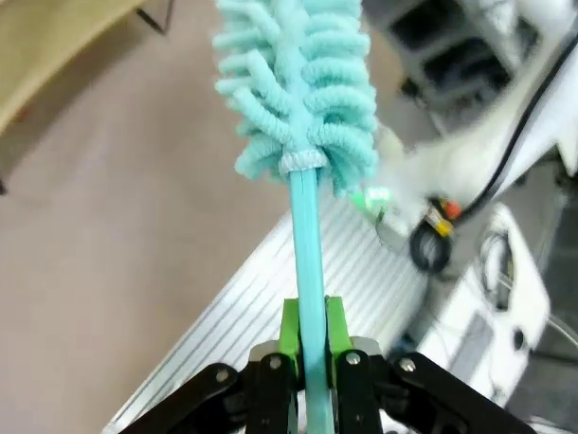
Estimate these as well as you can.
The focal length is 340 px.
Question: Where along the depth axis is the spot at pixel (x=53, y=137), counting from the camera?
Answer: 46.8 centimeters

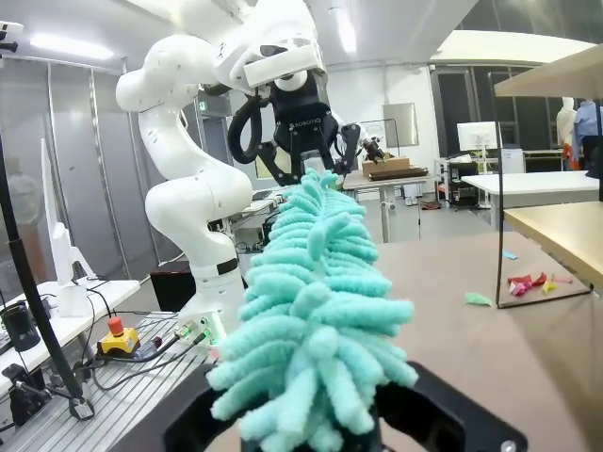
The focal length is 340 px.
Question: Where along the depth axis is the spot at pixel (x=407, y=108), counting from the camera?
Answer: 619.8 centimeters

